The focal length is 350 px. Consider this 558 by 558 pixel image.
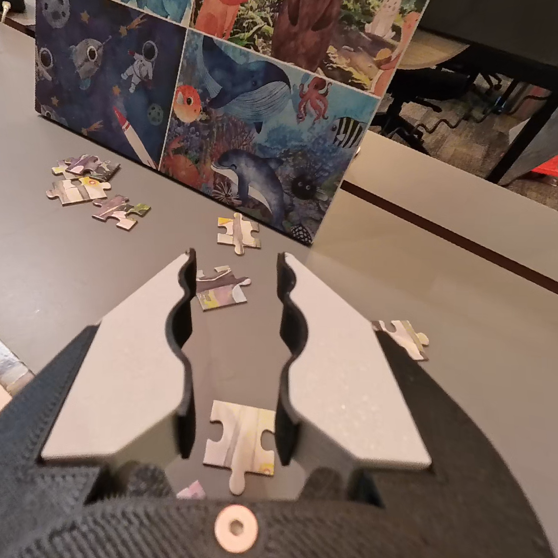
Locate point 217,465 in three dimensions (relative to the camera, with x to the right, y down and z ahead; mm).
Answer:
(-30, 88, 160)

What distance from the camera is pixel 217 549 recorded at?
46mm

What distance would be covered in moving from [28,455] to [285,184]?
0.25 metres

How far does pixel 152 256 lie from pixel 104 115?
0.16 metres

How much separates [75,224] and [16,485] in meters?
0.23

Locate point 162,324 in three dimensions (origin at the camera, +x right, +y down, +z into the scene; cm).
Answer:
(-3.1, 1.2, 9.0)

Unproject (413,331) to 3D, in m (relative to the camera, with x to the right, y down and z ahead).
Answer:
(0.091, 0.037, 0.256)

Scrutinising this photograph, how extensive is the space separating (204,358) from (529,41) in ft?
0.90

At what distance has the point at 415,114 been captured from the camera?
2869 millimetres

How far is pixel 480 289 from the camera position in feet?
1.02

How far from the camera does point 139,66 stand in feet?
0.91

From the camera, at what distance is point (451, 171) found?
0.46m

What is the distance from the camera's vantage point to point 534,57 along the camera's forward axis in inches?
9.40

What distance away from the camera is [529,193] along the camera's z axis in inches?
91.98

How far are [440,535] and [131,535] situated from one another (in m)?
0.05

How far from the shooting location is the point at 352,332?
0.09 meters

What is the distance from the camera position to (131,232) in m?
0.25
